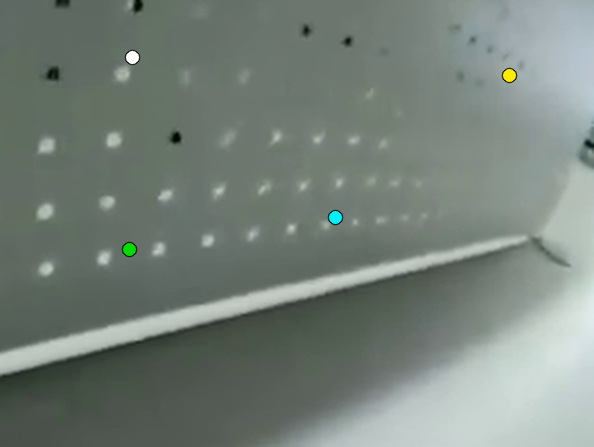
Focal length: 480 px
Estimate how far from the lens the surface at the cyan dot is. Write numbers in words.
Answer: two hundred seventy-eight millimetres
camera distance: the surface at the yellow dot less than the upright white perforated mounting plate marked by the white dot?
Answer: nope
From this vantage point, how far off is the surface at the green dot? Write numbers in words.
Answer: one hundred ninety-nine millimetres
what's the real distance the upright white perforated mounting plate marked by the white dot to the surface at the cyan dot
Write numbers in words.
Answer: one hundred fifty-five millimetres
